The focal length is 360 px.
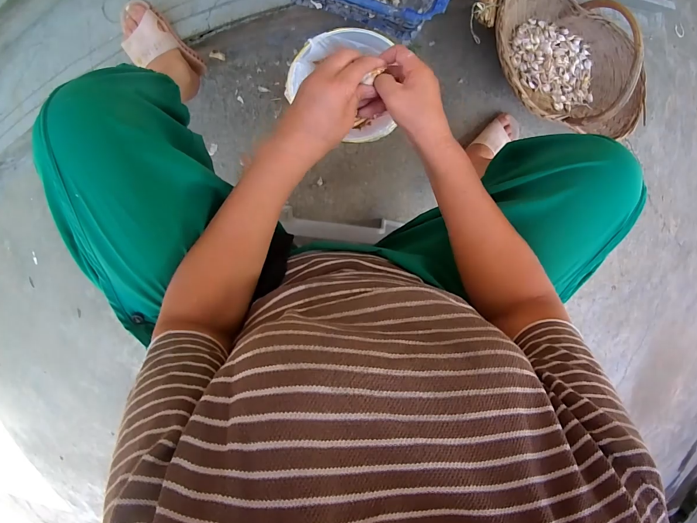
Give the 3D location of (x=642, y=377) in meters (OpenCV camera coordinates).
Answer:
(1.333, 0.570, 1.205)

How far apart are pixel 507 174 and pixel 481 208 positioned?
123 millimetres

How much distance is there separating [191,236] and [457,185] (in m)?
0.281

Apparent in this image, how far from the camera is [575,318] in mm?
961

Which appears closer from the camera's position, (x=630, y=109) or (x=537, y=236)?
(x=537, y=236)

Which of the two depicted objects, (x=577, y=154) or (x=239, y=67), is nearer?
(x=577, y=154)

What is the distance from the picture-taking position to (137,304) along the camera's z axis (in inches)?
13.39

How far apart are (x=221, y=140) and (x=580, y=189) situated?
0.716m

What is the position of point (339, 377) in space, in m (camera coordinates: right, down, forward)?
(-0.007, 0.071, 0.215)

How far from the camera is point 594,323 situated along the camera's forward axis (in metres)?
0.982

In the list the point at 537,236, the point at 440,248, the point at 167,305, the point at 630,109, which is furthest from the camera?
the point at 630,109

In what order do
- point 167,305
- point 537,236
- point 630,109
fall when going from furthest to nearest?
point 630,109 > point 537,236 > point 167,305

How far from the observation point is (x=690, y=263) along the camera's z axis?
3.206ft

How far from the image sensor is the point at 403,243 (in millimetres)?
464

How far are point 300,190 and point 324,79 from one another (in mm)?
491

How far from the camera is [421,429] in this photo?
7.92 inches

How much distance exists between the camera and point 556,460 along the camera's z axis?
0.179 metres

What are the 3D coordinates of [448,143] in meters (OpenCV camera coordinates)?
(0.101, -0.121, 0.348)

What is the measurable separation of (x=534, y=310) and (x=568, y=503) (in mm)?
232

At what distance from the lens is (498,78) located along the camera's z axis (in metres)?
0.734

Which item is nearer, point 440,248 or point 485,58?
point 440,248

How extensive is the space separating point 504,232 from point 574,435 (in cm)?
22.6

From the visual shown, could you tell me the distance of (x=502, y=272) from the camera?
0.350 m
